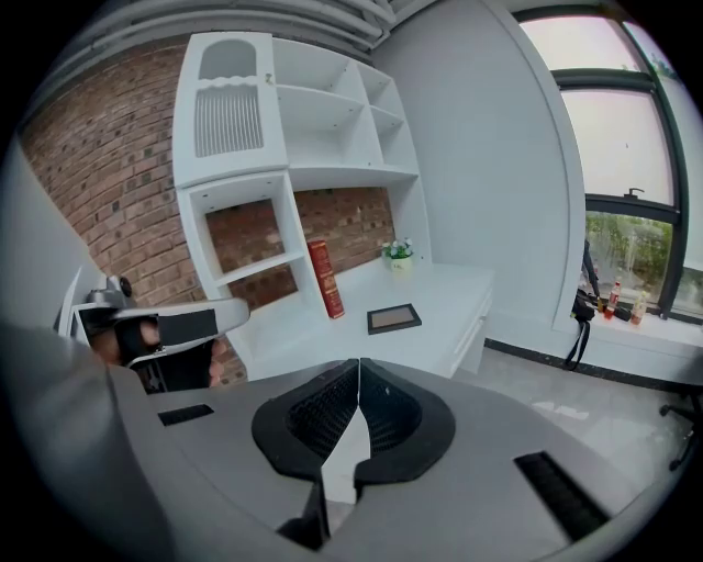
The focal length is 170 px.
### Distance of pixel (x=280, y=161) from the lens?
366 millimetres

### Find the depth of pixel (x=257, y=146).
323 millimetres

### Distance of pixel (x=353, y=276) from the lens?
867 millimetres

